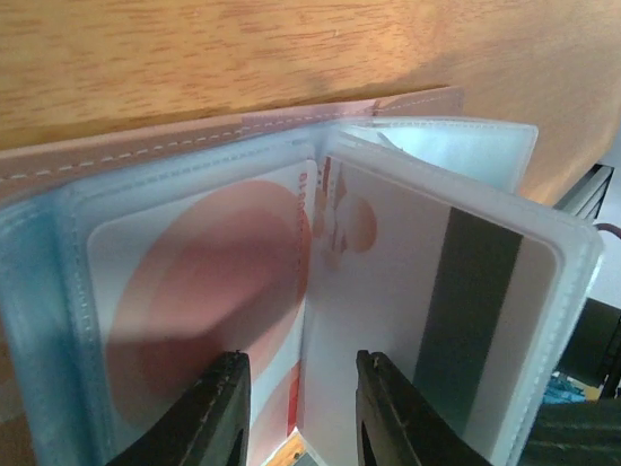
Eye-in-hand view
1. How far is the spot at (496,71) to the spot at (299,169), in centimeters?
12.3 centimeters
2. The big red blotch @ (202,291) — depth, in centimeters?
8.6 centimeters
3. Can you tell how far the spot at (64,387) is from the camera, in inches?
2.9 inches
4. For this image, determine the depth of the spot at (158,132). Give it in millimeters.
74 millimeters
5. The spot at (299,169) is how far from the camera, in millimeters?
98 millimeters
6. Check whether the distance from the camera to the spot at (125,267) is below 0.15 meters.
yes
